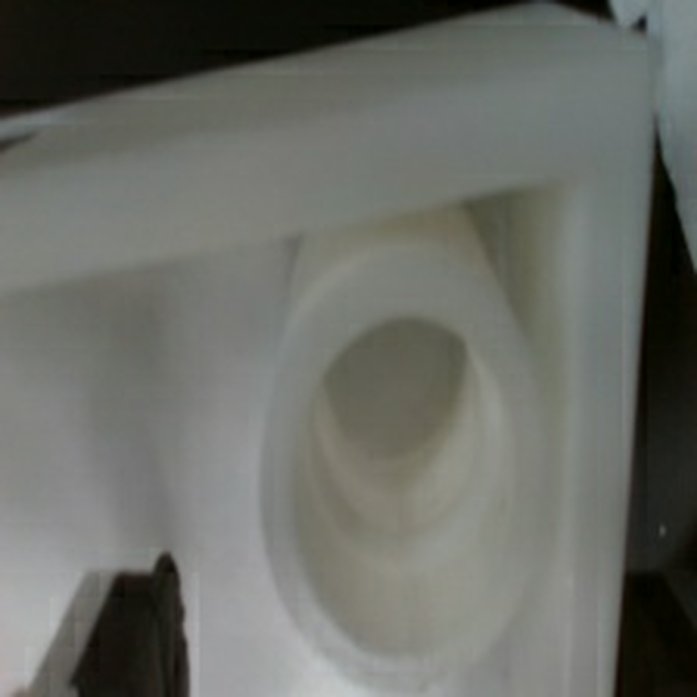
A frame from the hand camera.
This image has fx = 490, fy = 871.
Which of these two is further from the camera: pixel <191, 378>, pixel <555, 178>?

Pixel <191, 378>.

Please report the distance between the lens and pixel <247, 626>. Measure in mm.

~94 mm.

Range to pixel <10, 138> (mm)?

~75 mm.

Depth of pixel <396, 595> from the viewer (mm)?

~65 mm.

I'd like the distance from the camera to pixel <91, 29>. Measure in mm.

~73 mm.

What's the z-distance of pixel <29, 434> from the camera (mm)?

~84 mm.

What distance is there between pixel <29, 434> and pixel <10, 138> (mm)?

~28 mm.

